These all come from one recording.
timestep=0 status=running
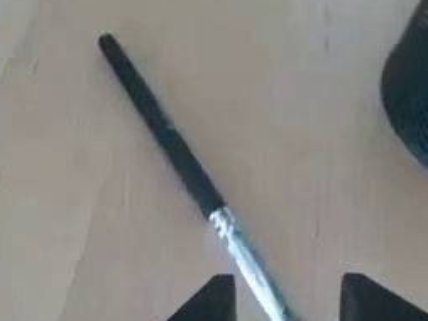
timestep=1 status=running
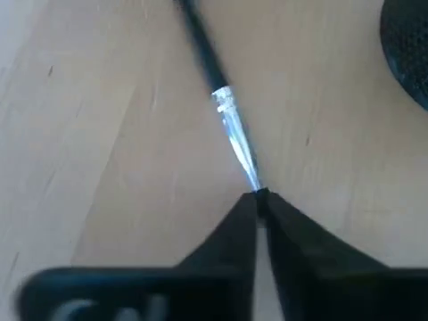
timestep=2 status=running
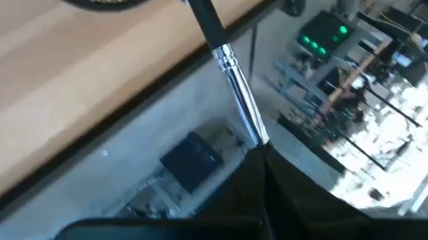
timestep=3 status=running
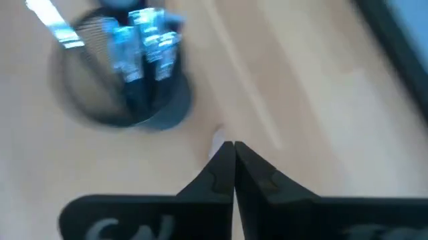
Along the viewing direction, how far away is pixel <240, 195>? roughly 8.9 centimetres
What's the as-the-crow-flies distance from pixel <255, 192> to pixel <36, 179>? roughly 26.5 centimetres
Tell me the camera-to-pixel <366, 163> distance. roughly 22.7 centimetres
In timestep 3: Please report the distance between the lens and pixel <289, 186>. roughly 6.4 centimetres
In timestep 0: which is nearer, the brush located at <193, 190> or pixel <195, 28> the brush located at <193, 190>
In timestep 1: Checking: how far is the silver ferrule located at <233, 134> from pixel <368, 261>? roughly 6.3 centimetres
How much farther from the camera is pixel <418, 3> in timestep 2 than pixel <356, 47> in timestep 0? 311.0 centimetres
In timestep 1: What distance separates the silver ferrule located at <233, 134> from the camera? roughly 10.7 centimetres
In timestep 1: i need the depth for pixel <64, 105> roughly 10.7 centimetres
